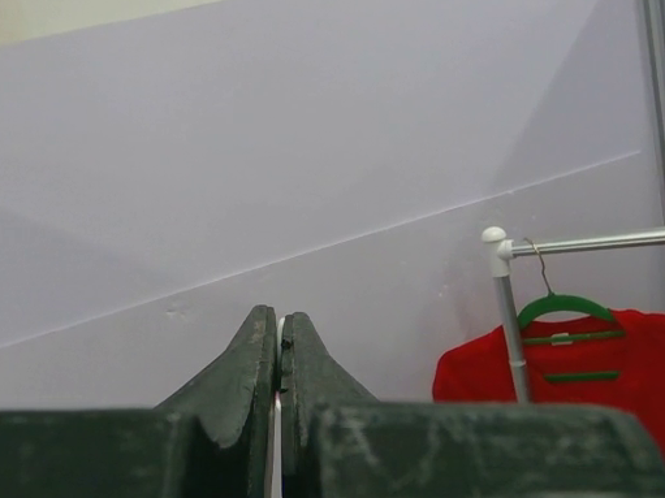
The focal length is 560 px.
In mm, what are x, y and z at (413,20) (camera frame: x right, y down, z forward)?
(110, -318, 792)

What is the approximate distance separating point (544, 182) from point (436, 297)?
25.1 centimetres

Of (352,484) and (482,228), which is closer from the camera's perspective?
(352,484)

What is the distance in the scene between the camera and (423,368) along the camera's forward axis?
0.878m

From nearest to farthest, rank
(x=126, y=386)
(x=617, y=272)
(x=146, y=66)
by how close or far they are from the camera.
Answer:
(x=146, y=66)
(x=126, y=386)
(x=617, y=272)

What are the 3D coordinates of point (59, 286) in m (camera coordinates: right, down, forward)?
(-0.339, 0.047, 0.669)

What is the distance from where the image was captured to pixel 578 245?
2.262 feet

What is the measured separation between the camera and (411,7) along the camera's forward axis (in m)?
0.789

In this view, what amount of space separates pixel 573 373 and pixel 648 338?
10.9 cm

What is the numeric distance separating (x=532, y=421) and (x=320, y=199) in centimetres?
75.1

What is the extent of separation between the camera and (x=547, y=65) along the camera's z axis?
2.886 feet

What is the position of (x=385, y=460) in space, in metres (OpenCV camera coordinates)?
(0.003, 0.012, 0.033)

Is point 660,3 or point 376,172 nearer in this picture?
point 376,172

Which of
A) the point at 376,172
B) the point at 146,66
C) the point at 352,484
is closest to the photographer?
the point at 352,484

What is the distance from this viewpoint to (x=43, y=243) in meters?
0.656

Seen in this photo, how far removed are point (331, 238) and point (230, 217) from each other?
146mm

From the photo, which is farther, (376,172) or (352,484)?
(376,172)

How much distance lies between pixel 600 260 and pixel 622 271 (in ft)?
0.177

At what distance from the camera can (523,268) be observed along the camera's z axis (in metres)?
0.789

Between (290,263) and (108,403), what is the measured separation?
11.99 inches

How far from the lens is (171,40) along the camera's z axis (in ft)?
2.229

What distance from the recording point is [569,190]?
0.927 meters

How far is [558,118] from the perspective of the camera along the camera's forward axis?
0.901 metres
